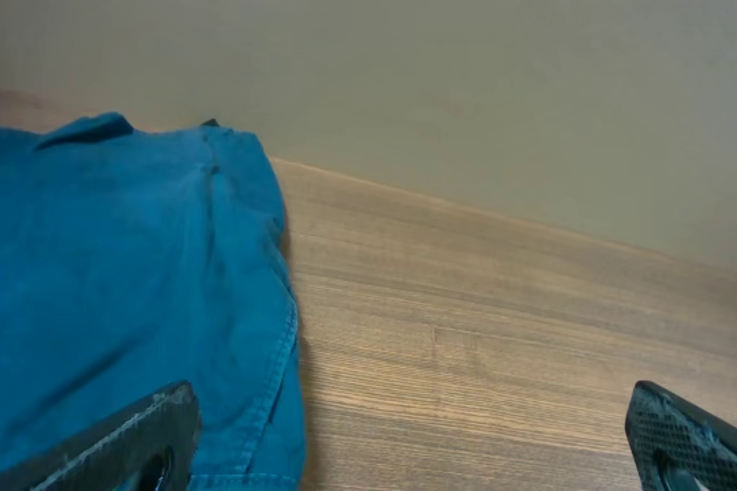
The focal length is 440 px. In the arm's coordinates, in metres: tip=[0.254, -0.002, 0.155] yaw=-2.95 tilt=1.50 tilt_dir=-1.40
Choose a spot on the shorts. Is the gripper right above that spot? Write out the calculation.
Shorts: at (116, 273)
Spot straight below the gripper: below the image
Error right in the image ~ -0.156 m
Error up in the image ~ 0.161 m
Image right, in the arm's axes = (cos(yaw), sin(yaw)) = (cos(-2.95), sin(-2.95)) = (-0.982, -0.190)
Image up, in the arm's axes = (-sin(yaw), cos(yaw)) = (0.190, -0.982)
Move = error right * image right + error up * image up = -0.156 * (-0.982, -0.190) + 0.161 * (0.190, -0.982) = (0.184, -0.128) m
New position = tip + move = (0.254, -0.002) + (0.184, -0.128) = (0.438, -0.130) m
Distance to move = sqrt(0.184**2 + (-0.128)**2) = 0.224 m
Lined up (within 0.02 m)? 0.224 >= 0.02, so no
